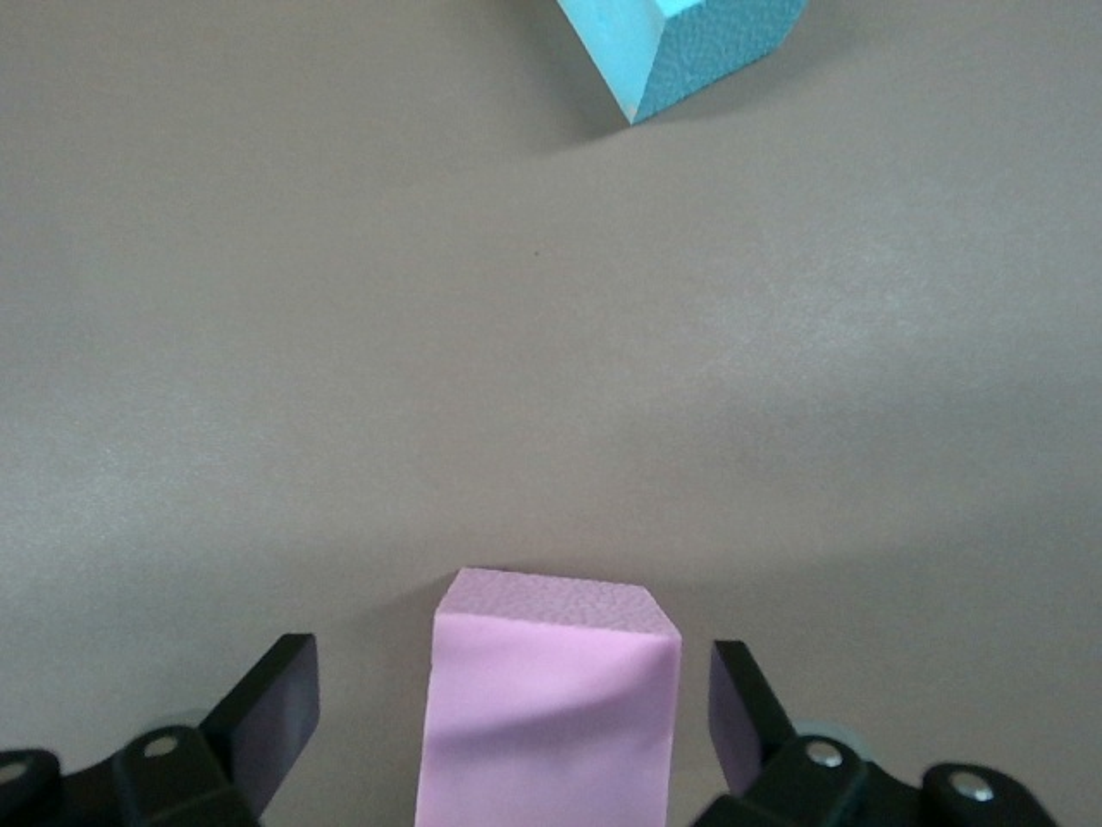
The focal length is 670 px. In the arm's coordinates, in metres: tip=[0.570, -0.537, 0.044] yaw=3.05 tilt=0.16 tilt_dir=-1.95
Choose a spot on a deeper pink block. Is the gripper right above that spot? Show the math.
Deeper pink block: pixel (553, 684)
Going straight down, the gripper lands at: (514, 673)
Gap right in the picture ~ 0.009 m
Gap up in the picture ~ 0.001 m
Picture right, in the arm's axes = (cos(yaw), sin(yaw)) = (cos(3.05), sin(3.05)) = (-0.996, 0.091)
Picture up, in the arm's axes = (-sin(yaw), cos(yaw)) = (-0.091, -0.996)
Move = gap right * picture right + gap up * picture up = 0.009 * (-0.996, 0.091) + 0.001 * (-0.091, -0.996) = (-0.009, 0.000) m
New position = tip + move = (0.570, -0.537) + (-0.009, 0.000) = (0.561, -0.537) m
Length of the move = sqrt((-0.009)**2 + 0.000**2) = 0.009 m
Lined up (within 0.02 m)? 0.009 < 0.02, so yes
